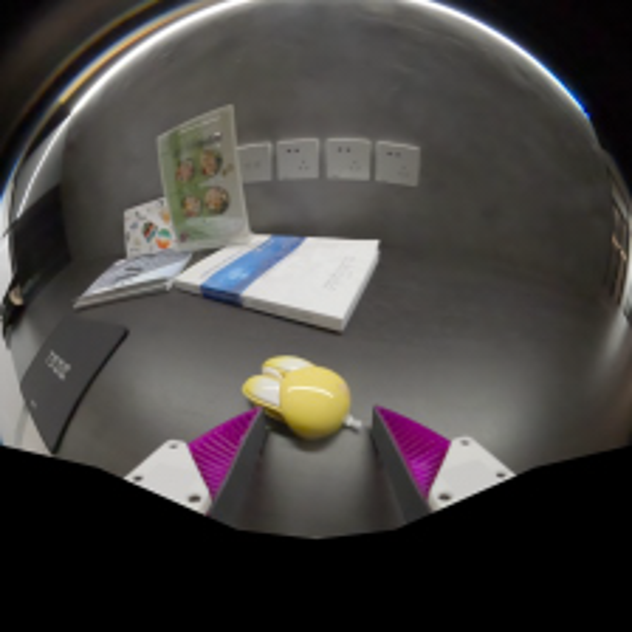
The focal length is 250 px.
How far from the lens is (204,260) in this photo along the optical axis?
1.386ft

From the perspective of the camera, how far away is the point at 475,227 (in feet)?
1.461

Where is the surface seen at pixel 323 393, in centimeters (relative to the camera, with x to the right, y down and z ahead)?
(0.5, 5.6, 17.2)

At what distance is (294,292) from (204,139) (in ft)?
1.248

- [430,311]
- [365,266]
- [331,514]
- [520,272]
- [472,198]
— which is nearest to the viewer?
[331,514]

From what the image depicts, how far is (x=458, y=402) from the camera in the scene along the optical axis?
0.658ft

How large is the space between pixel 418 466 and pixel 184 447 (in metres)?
0.105

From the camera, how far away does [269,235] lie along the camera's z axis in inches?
19.98

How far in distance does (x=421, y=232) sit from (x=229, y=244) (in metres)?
0.416

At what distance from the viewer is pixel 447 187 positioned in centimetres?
41.3

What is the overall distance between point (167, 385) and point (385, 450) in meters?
0.220

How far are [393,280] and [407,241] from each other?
0.550 feet

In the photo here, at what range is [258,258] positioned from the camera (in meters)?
0.414

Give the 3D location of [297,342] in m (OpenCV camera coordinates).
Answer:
(-0.021, 0.031, 0.276)

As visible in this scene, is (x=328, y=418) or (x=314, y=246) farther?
(x=314, y=246)

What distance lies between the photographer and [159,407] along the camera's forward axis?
0.642 ft

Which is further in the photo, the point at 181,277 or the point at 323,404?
the point at 181,277

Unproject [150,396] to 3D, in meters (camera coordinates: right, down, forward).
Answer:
(-0.174, 0.085, 0.205)

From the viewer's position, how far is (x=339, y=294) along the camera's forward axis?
1.028 feet

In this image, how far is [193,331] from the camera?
0.294 metres

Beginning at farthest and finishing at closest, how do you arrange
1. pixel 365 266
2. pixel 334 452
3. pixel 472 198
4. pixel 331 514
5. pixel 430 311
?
1. pixel 472 198
2. pixel 365 266
3. pixel 430 311
4. pixel 334 452
5. pixel 331 514

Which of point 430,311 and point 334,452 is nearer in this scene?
point 334,452

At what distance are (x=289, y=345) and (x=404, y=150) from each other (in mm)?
434
